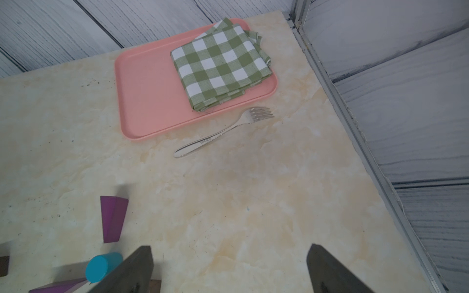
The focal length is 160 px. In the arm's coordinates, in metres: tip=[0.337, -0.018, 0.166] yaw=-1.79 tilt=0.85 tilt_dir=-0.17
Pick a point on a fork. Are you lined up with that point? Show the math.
Fork: pixel (254, 114)
Spot straight below the gripper: (238, 235)
Error right in the picture ≈ 0.032 m
Error up in the picture ≈ 0.187 m
Picture right, in the arm's axes = (cos(yaw), sin(yaw)) = (cos(-1.79), sin(-1.79)) = (-0.217, -0.976)
Picture up, in the arm's axes = (-sin(yaw), cos(yaw)) = (0.976, -0.217)
Move = error right × picture right + error up × picture up = 0.032 × (-0.217, -0.976) + 0.187 × (0.976, -0.217) = (0.176, -0.072) m
Target = tip + move = (0.337, -0.018) + (0.176, -0.072) = (0.513, -0.090) m
Length of the move = √(0.176² + (-0.072)²) = 0.190 m
Lined up (within 0.02 m)? 0.190 ≥ 0.02, so no
